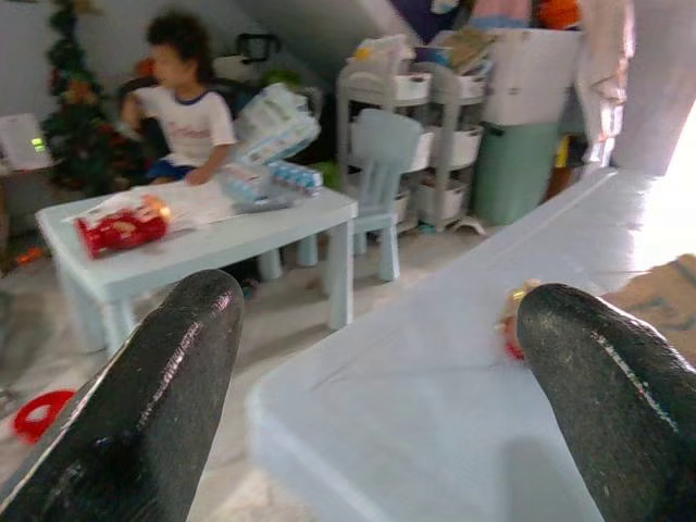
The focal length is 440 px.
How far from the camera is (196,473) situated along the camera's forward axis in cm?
7.6

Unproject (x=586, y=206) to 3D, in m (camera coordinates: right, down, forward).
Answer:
(0.310, -0.073, 0.588)

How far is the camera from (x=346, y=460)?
0.707 feet

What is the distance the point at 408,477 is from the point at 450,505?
2.2 centimetres

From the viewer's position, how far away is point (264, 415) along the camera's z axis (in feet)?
0.778

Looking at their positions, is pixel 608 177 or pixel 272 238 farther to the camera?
pixel 272 238

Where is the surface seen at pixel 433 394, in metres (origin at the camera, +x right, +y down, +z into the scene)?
(0.047, 0.078, 0.257)

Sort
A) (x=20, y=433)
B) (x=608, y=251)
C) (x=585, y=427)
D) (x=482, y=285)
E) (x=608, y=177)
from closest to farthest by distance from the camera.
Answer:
(x=585, y=427) < (x=482, y=285) < (x=608, y=251) < (x=608, y=177) < (x=20, y=433)

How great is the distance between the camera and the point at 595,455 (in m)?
0.075

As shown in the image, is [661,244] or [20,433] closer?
[661,244]

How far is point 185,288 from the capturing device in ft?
0.290

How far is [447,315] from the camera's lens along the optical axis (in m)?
0.329

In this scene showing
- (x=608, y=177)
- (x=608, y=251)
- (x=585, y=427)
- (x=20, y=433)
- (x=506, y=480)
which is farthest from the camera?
(x=20, y=433)

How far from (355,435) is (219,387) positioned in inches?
6.30

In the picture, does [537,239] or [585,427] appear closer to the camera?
[585,427]

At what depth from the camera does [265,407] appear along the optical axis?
9.54 inches

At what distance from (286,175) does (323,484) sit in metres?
1.202

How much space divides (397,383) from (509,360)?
0.078 metres

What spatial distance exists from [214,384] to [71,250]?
107.3 centimetres

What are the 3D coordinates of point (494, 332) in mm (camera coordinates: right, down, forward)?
(100, 51, 313)

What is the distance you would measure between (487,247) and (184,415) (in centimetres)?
41.5

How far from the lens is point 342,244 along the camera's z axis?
1334 millimetres

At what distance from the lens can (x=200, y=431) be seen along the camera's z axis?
75 mm
